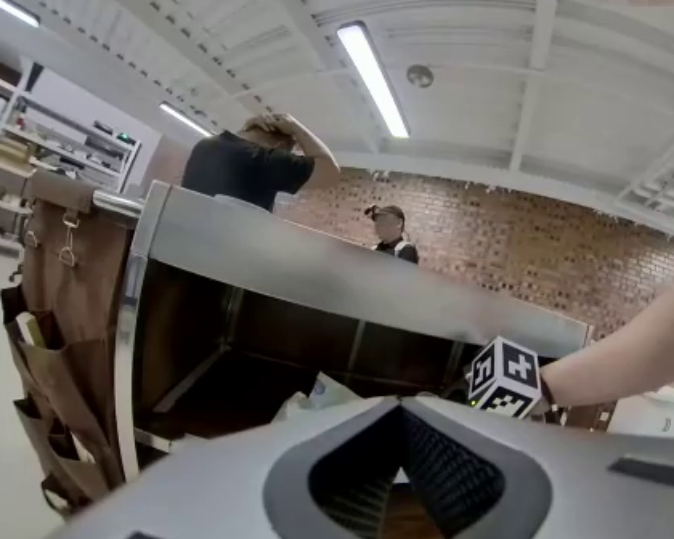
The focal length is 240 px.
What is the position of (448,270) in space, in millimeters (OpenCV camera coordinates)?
(1093, 2, 2214)

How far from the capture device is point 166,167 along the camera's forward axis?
3.14 m

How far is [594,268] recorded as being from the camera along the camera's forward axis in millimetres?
1519

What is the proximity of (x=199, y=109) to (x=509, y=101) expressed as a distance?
3.82m

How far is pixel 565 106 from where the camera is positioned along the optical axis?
1.15m

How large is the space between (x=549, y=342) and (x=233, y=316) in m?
0.73

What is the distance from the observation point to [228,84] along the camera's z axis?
91.97 inches

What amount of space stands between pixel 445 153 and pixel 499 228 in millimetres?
1073

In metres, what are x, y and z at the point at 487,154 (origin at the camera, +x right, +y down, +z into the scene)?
(1.582, -1.286, 2.182)

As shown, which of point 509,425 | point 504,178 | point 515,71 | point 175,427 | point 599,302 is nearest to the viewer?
point 509,425

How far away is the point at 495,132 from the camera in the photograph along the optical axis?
73.13 inches

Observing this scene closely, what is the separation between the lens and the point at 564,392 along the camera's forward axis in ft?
0.66

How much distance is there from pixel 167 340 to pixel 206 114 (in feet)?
13.22

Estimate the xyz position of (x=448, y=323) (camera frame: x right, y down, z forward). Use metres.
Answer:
(0.144, 0.070, 0.287)

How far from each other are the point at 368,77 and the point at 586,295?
2659mm

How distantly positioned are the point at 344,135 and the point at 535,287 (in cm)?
287.0

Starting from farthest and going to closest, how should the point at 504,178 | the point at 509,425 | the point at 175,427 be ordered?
the point at 504,178 > the point at 175,427 > the point at 509,425

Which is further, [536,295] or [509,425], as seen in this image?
[536,295]

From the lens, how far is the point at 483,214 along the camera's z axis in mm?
2141

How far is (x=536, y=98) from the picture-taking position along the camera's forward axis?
1170mm

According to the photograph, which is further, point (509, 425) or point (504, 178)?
point (504, 178)

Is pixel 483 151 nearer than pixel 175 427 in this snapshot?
No

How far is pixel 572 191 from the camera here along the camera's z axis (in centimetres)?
170.4
